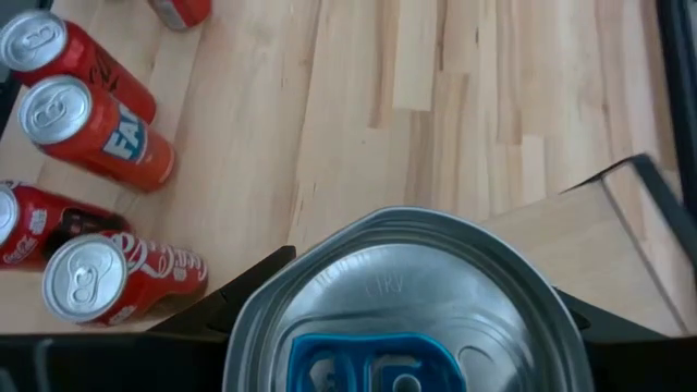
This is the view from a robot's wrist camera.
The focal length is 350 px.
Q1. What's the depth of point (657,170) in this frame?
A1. ~17.1 centimetres

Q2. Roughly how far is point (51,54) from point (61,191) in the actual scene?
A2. ~16.2 centimetres

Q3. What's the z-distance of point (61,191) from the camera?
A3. ~36.9 centimetres

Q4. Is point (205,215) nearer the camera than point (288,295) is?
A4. no

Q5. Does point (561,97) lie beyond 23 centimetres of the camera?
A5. yes

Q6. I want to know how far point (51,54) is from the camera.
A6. ~26.8 centimetres

